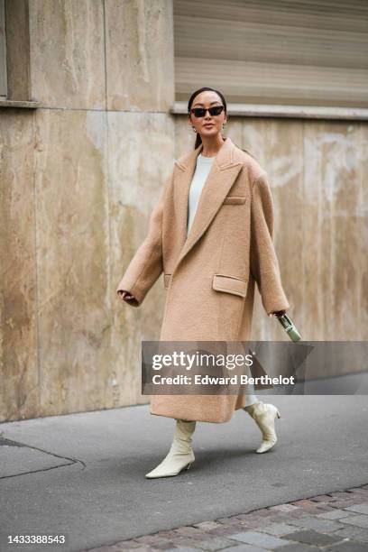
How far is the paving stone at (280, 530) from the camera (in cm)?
452.1
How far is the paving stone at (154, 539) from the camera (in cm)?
437.1
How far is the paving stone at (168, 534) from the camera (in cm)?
445.7
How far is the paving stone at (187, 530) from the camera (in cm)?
450.8
